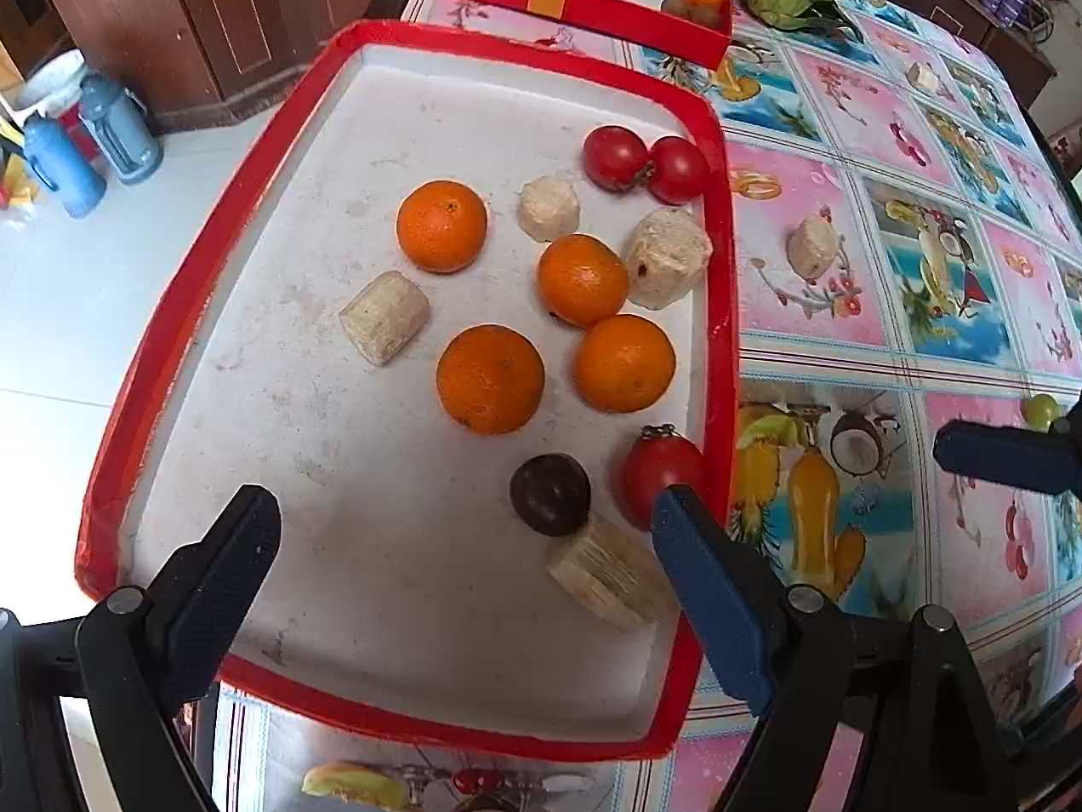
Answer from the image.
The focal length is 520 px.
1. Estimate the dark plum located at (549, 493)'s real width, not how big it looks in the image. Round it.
1 inch.
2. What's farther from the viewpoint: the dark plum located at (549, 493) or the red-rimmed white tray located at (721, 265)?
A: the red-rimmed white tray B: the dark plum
A
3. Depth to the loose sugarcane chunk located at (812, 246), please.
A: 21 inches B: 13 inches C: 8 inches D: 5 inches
C
